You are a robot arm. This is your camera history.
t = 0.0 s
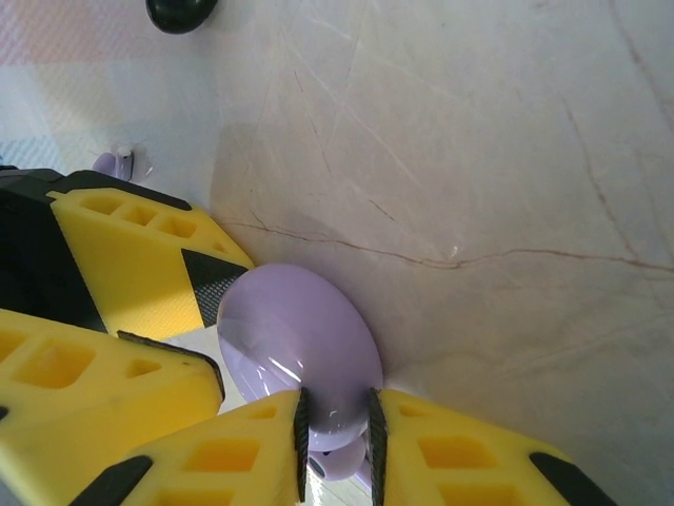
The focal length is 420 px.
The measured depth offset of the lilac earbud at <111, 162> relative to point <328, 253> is 3.3 inches.
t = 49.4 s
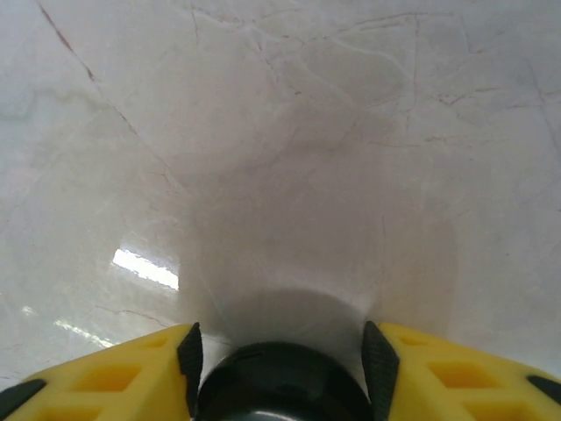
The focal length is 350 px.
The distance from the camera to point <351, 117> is 2.9 inches.
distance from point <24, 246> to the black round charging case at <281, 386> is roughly 3.2 inches
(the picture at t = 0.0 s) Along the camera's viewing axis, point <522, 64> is 2.2 inches out.
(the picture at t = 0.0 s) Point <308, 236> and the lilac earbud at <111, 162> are 5.0 inches apart.
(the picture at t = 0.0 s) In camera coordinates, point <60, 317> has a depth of 4.8 inches.
